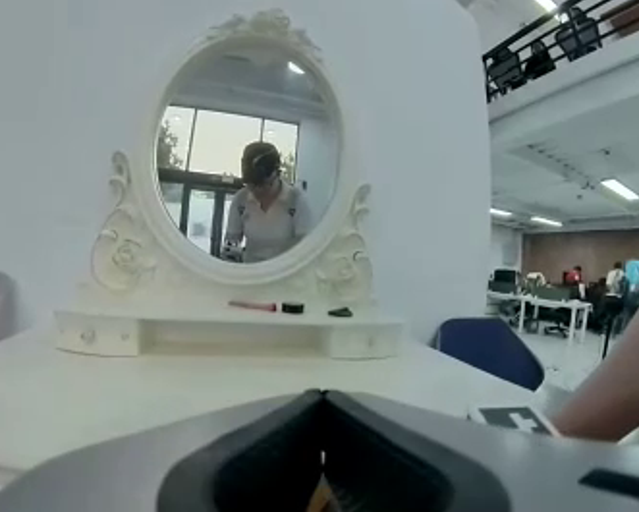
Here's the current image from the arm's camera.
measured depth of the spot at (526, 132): 243.6 cm
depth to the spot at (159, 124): 59.2 cm
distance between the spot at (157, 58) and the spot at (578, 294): 629.9 cm
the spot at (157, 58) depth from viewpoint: 56.0 cm
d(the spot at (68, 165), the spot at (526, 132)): 342.9 cm
